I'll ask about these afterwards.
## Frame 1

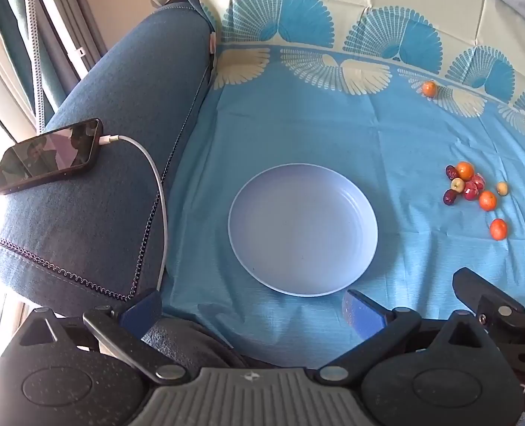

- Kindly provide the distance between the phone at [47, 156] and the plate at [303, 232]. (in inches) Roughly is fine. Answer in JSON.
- {"estimate_in": 13}
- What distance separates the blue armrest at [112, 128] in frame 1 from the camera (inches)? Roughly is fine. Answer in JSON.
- {"estimate_in": 12}
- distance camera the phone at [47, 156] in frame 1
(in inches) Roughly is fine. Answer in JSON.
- {"estimate_in": 10}
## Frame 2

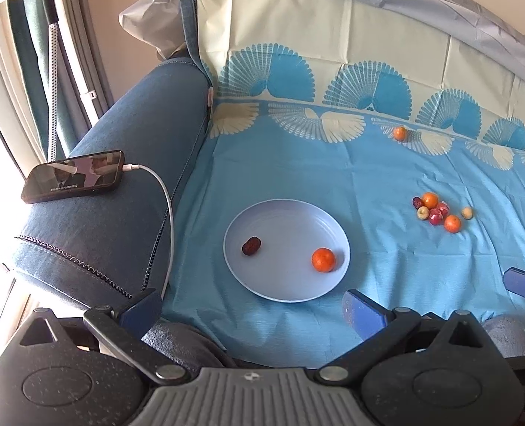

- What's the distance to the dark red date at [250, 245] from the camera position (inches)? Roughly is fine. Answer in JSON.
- {"estimate_in": 17}
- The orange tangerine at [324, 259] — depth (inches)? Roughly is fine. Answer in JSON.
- {"estimate_in": 16}
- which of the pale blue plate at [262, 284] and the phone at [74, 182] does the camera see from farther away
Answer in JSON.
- {"estimate": "pale blue plate"}
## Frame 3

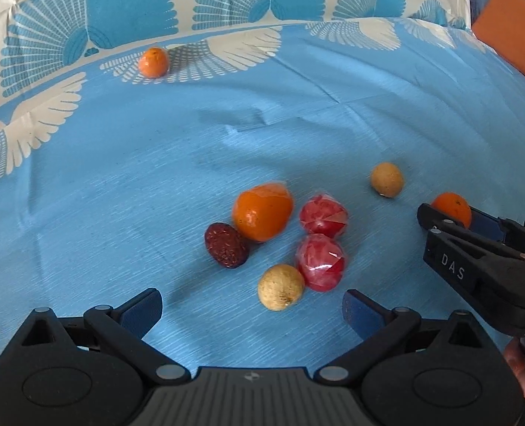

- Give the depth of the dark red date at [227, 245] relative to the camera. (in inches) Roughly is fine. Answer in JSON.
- {"estimate_in": 6}
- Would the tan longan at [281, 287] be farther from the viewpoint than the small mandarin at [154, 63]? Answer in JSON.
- {"estimate": false}
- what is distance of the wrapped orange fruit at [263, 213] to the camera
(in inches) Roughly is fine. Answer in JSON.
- {"estimate_in": 6}
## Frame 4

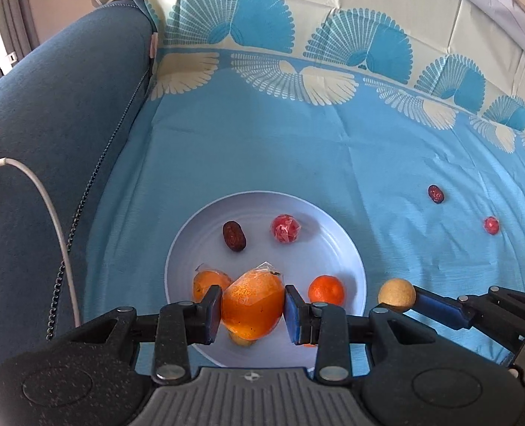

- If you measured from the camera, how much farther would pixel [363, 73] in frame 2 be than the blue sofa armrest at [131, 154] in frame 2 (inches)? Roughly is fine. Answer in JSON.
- {"estimate_in": 11}
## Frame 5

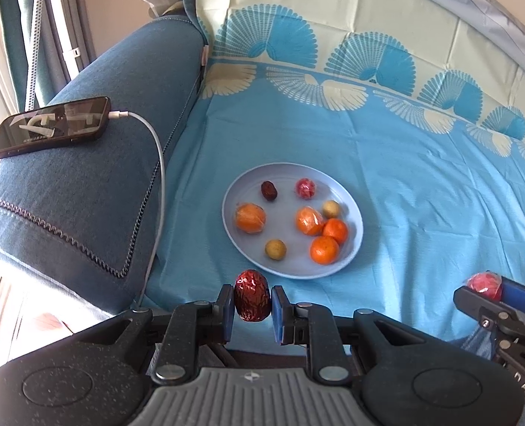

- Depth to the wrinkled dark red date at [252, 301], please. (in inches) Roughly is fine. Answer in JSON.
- {"estimate_in": 5}
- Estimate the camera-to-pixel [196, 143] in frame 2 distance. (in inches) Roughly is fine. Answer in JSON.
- {"estimate_in": 24}
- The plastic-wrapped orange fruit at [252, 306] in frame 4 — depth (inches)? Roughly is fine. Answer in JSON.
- {"estimate_in": 5}
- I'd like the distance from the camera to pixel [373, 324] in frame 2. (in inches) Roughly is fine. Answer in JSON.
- {"estimate_in": 4}
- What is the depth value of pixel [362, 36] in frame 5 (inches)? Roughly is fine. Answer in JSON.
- {"estimate_in": 23}
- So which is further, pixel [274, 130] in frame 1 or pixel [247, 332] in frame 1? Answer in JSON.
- {"estimate": "pixel [274, 130] in frame 1"}
